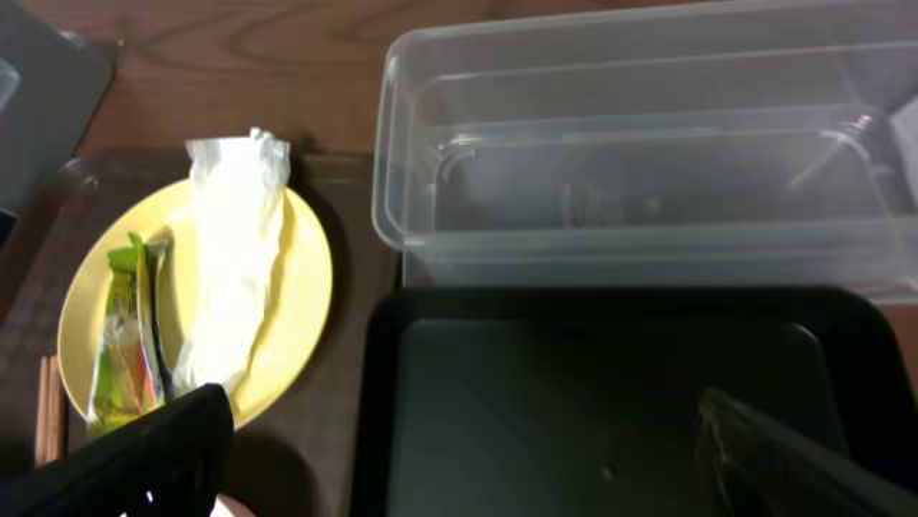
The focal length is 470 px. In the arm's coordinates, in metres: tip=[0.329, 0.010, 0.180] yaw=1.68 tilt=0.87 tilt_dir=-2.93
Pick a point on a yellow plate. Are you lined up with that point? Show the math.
Yellow plate: pixel (301, 273)
Going straight down, the gripper lands at: (497, 456)
Error right in the picture: about -0.127 m
Error up in the picture: about 0.111 m
Picture right, in the arm's axes = (cos(yaw), sin(yaw)) = (cos(1.68), sin(1.68)) = (-0.109, 0.994)
Picture up, in the arm's axes = (-sin(yaw), cos(yaw)) = (-0.994, -0.109)
Move = error right * picture right + error up * picture up = -0.127 * (-0.109, 0.994) + 0.111 * (-0.994, -0.109) = (-0.096, -0.138) m
Goal = tip + move = (0.329, 0.010) + (-0.096, -0.138) = (0.233, -0.128) m
Length of the move = sqrt((-0.096)^2 + (-0.138)^2) = 0.168 m
Lined up (within 0.02 m)? 0.168 >= 0.02, so no
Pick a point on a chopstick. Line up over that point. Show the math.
Chopstick: pixel (52, 408)
Going straight down, the gripper lands at: (497, 456)
Error right in the picture: about -0.285 m
Error up in the picture: about 0.026 m
Picture right, in the arm's axes = (cos(yaw), sin(yaw)) = (cos(1.68), sin(1.68)) = (-0.109, 0.994)
Picture up, in the arm's axes = (-sin(yaw), cos(yaw)) = (-0.994, -0.109)
Move = error right * picture right + error up * picture up = -0.285 * (-0.109, 0.994) + 0.026 * (-0.994, -0.109) = (0.005, -0.286) m
Goal = tip + move = (0.329, 0.010) + (0.005, -0.286) = (0.334, -0.276) m
Length of the move = sqrt(0.005^2 + (-0.286)^2) = 0.286 m
Lined up before the move (within 0.02 m)? 0.286 >= 0.02, so no
